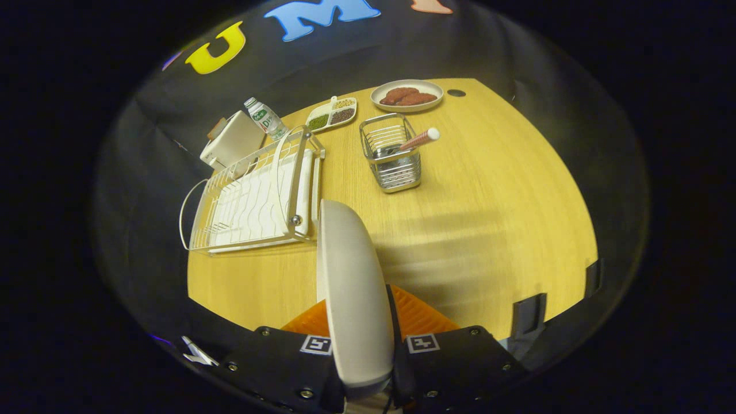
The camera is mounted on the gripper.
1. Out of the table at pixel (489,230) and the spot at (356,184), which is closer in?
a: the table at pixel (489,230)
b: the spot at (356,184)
a
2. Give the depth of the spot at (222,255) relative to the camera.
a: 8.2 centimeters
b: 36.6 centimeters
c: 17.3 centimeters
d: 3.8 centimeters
b
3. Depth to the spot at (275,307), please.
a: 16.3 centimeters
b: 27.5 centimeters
b
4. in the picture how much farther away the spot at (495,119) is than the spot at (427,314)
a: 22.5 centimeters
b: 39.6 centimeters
a
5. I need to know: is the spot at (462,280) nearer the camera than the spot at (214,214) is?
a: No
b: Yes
b
